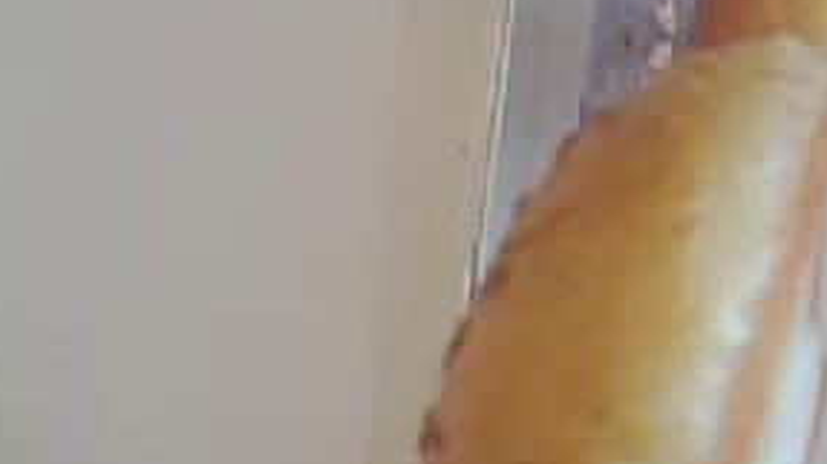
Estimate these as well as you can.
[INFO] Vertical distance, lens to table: 334mm
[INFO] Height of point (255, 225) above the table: 0mm
